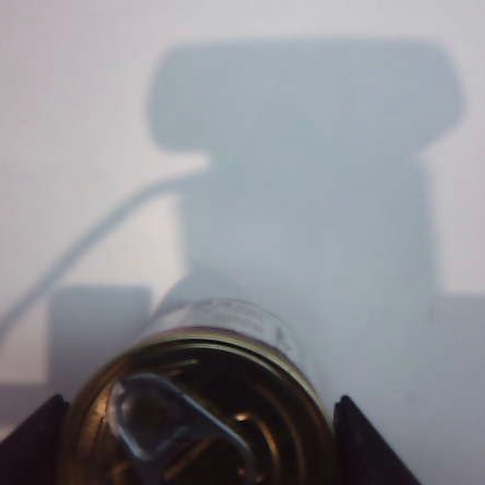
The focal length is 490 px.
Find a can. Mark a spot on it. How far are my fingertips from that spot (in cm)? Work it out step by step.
Where the fingertips would meet: pixel (205, 415), depth ≈ 9.6 cm
Can: pixel (209, 400), depth ≈ 9.1 cm
Ahead = object depth - fingertip depth = 9.1 - 9.6 = -0.5 cm
Right of the fingertips ≈ 0.1 cm
Down from the fingertips ≈ -0.4 cm
Total distance = sqrt(ahead^2 + right^2 + down^2) = sqrt((-0.5)^2 + 0.1^2 + (-0.4)^2) = 0.6 cm
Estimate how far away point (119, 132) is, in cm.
12.8
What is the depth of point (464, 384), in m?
0.13
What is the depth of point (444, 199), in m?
0.13
